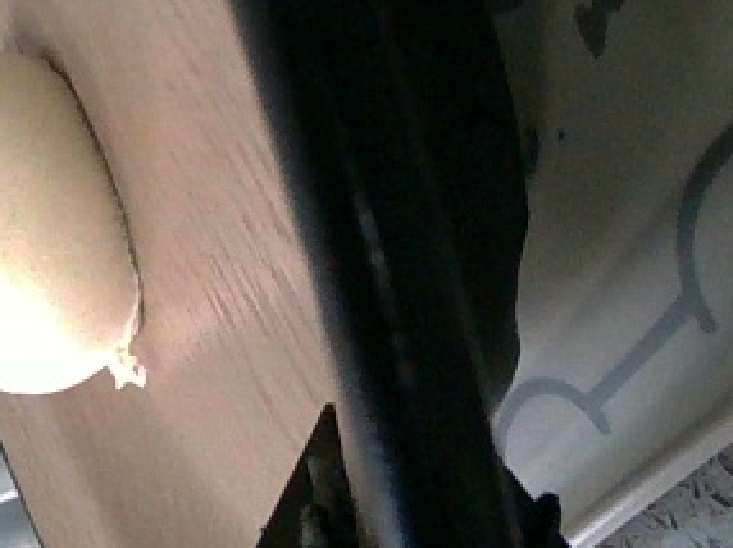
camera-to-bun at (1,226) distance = 15.9cm
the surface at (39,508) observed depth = 25.8cm
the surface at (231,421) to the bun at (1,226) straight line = 4.8cm
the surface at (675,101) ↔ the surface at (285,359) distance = 6.3cm
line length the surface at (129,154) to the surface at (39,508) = 13.1cm
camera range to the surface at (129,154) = 16.4cm
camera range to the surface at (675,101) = 10.1cm
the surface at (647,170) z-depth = 10.7cm
